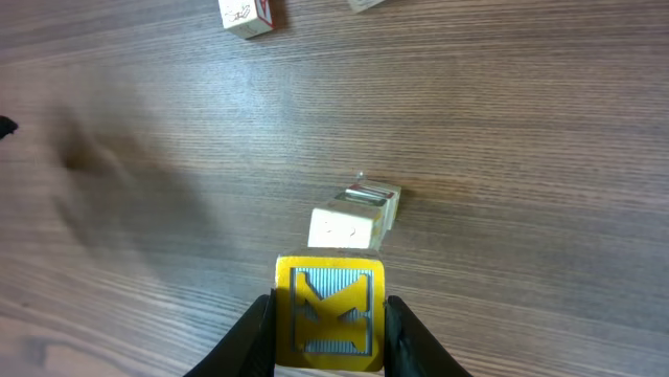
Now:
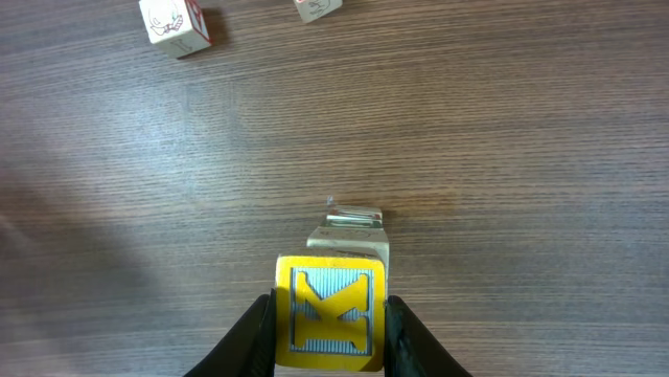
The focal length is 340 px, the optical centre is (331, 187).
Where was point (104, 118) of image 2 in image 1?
[186, 86]
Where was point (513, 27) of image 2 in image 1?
[558, 26]
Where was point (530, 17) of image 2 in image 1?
[579, 16]
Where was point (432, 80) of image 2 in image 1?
[466, 74]
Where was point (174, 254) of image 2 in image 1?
[231, 202]
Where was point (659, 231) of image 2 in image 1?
out of view
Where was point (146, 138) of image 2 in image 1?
[217, 105]
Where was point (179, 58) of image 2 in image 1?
[246, 38]
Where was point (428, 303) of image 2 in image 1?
[433, 274]
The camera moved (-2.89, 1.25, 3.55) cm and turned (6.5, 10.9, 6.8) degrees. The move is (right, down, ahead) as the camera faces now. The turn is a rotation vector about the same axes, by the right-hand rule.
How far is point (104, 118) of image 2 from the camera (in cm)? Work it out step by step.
In image 1: (186, 86)
Lens distortion: small
Without the rotation = (186, 86) rotated by (-6.5, -10.9, -6.8) degrees = (97, 141)
Disparity in y = 141 - 118 = 23 px
Pixels from centre = 141 - 187 = -46 px
Depth = (focal length × move down - pixels from centre × move ahead) / disparity = (340 × 1.25 - (-46) × 3.55) / 23 = (425 - (-163.3)) / 23 = 588.3 / 23 = 25.6 cm
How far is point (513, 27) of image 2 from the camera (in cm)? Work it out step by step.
In image 1: (558, 26)
Lens distortion: small
Without the rotation = (558, 26) rotated by (-6.5, -10.9, -6.8) degrees = (451, 65)
Disparity in x = 451 - 513 = -62 px
Pixels from centre = 451 - 331 = 120 px
Depth = (focal length × move right - pixels from centre × move ahead) / disparity = (340 × (-2.89) - 120 × 3.55) / (-62) = (-982.6 - 426) / (-62) = -1408.6 / (-62) = 22.7 cm
